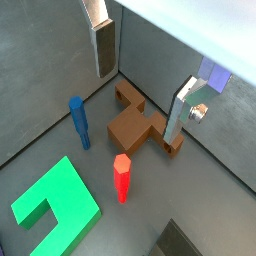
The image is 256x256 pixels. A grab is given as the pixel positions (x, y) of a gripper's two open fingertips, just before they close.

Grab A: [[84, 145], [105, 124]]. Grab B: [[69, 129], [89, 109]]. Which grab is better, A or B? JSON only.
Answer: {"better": "B", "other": "misses"}

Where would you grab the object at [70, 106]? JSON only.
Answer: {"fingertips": [[67, 123], [91, 113]]}

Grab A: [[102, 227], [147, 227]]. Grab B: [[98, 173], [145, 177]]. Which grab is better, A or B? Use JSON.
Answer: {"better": "B", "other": "misses"}

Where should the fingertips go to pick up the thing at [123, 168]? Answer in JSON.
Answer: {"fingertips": [[106, 177], [136, 176]]}

